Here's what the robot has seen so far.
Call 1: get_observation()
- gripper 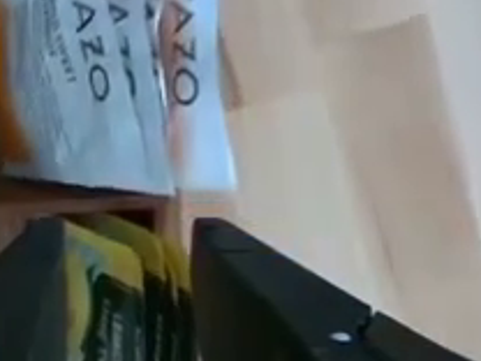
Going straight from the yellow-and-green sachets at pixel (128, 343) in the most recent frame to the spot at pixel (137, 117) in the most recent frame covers 61 mm.
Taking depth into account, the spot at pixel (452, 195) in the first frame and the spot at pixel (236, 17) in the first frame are 106 mm apart.
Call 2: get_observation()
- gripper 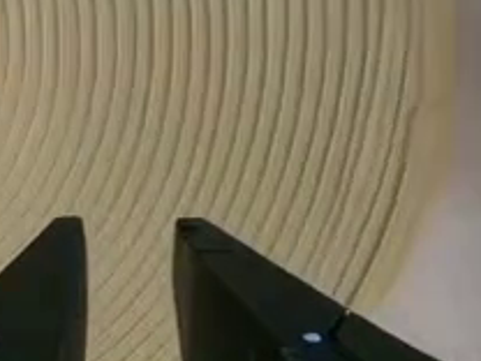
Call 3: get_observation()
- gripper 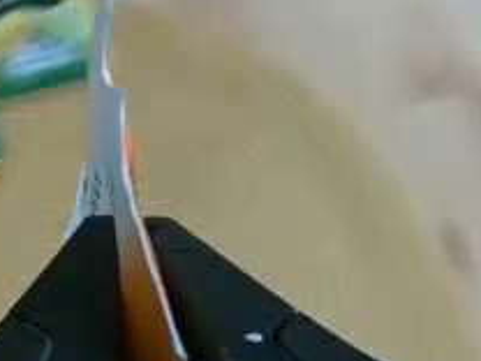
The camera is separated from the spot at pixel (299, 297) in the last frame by 312 mm.
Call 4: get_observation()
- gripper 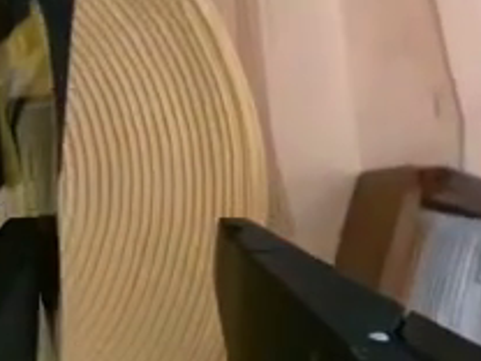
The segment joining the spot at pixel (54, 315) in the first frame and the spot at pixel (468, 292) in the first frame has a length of 259 mm.
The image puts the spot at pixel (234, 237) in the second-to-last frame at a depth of 321 mm.
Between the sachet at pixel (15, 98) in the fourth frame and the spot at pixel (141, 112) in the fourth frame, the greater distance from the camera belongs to the spot at pixel (141, 112) in the fourth frame.
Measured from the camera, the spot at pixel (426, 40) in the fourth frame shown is 413 mm away.
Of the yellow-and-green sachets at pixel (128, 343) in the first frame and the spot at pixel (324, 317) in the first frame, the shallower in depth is the spot at pixel (324, 317) in the first frame.
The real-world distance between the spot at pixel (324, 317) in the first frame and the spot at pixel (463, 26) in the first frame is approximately 240 mm.
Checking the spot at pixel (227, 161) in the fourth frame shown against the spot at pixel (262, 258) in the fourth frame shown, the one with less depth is the spot at pixel (262, 258) in the fourth frame shown.
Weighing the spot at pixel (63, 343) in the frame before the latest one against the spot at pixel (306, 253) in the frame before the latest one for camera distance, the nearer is the spot at pixel (63, 343) in the frame before the latest one.
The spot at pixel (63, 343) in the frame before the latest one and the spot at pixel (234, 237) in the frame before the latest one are 253 mm apart.
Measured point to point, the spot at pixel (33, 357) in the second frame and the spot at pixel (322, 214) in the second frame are 155 mm apart.
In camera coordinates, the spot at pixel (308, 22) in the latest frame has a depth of 394 mm.
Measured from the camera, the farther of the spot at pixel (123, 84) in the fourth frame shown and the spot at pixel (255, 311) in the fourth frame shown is the spot at pixel (123, 84) in the fourth frame shown.
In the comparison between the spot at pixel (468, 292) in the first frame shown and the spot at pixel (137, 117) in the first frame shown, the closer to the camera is the spot at pixel (137, 117) in the first frame shown.
